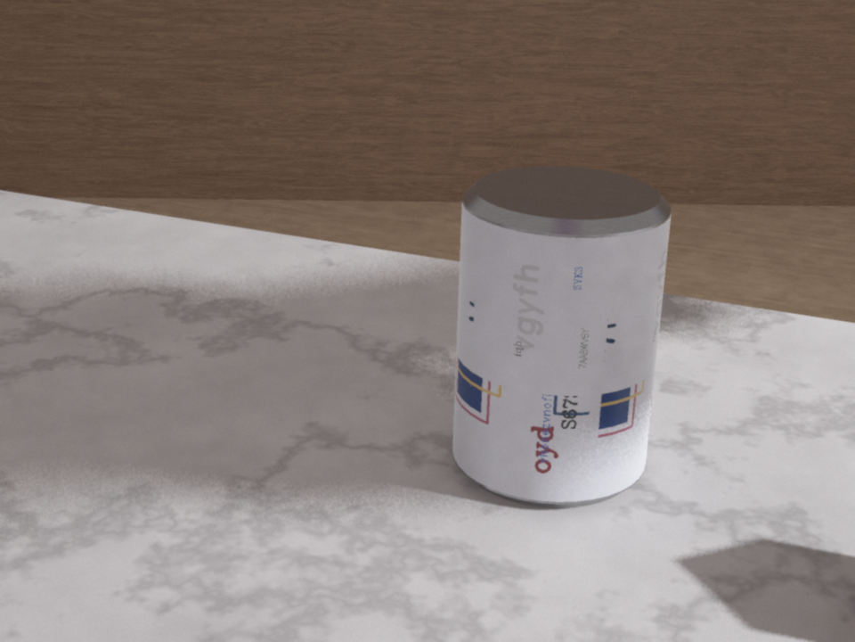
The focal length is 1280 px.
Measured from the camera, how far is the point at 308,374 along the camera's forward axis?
56.6 cm

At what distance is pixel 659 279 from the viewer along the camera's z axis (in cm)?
44.7

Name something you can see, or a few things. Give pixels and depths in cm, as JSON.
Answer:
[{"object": "can", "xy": [557, 333], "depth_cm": 43.4}]

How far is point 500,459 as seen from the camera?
0.460 meters

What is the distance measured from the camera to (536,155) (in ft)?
12.551

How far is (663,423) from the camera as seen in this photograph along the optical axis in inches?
20.86

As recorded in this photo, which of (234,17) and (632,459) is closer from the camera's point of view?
(632,459)

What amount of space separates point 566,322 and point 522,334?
0.053 feet

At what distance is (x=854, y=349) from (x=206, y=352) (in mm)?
305

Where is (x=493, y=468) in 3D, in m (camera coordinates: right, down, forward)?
(0.024, 0.053, 0.463)

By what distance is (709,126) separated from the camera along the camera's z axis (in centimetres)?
381.5

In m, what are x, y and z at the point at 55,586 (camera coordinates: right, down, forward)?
(-0.120, 0.085, 0.412)

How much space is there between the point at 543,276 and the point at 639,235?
0.035 m

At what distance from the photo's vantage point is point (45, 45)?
3.635 meters

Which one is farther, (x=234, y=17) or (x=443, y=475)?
(x=234, y=17)

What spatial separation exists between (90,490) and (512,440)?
0.156 m

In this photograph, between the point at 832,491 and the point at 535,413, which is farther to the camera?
the point at 832,491

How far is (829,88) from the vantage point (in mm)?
3788
